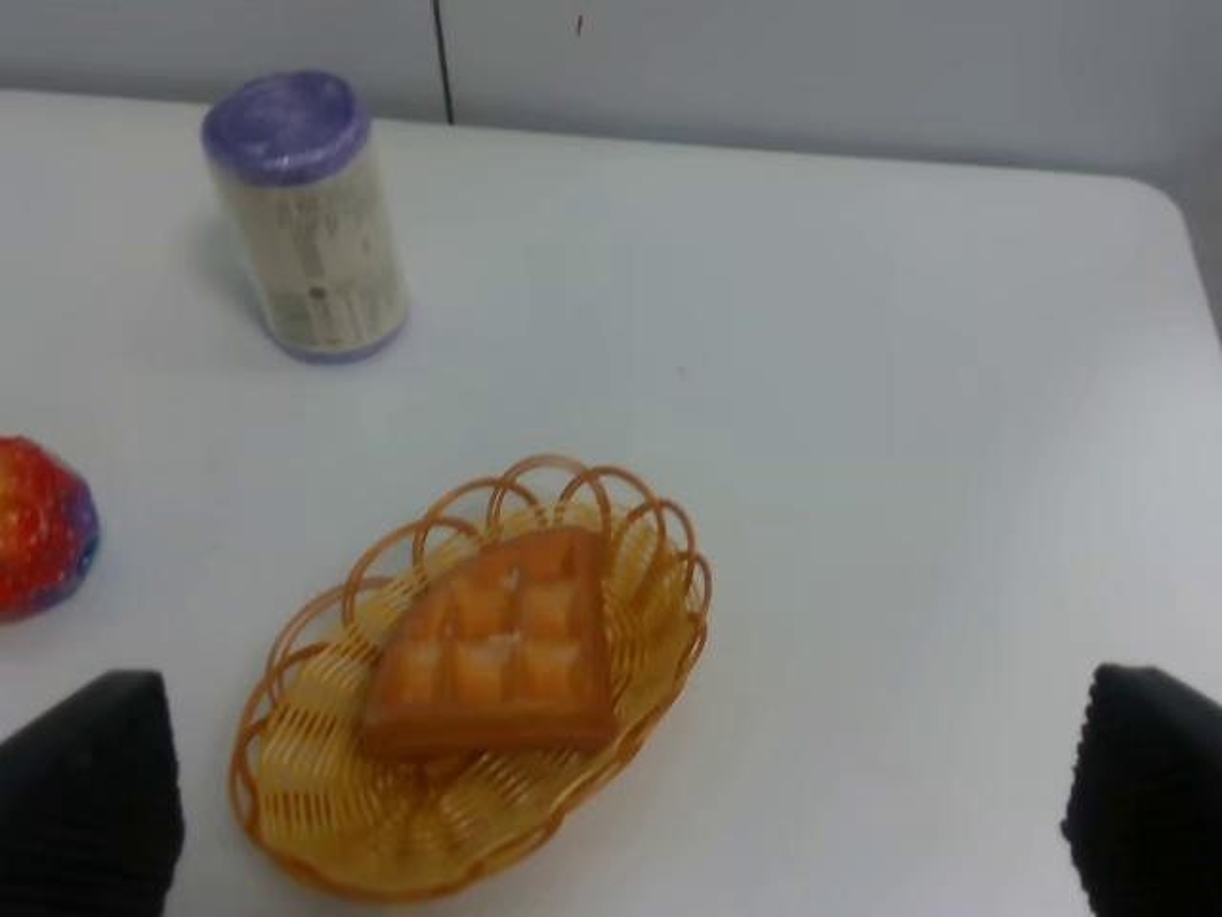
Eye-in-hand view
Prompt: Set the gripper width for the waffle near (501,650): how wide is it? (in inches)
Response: 2.9 in

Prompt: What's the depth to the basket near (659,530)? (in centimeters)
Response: 42.2 cm

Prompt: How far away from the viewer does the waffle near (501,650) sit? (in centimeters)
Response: 38.1 cm

